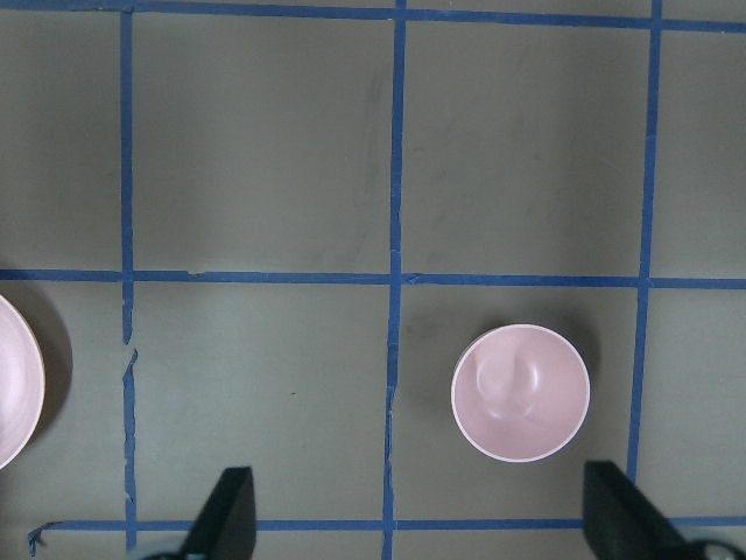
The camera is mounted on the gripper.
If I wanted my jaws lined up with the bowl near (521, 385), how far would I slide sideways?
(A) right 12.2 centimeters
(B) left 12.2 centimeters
A
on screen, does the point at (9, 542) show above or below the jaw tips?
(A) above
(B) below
B
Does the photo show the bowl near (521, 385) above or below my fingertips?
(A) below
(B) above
B
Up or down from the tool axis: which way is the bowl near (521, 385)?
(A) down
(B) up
A
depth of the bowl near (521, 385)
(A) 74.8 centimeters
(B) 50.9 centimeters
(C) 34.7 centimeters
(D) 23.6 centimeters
B
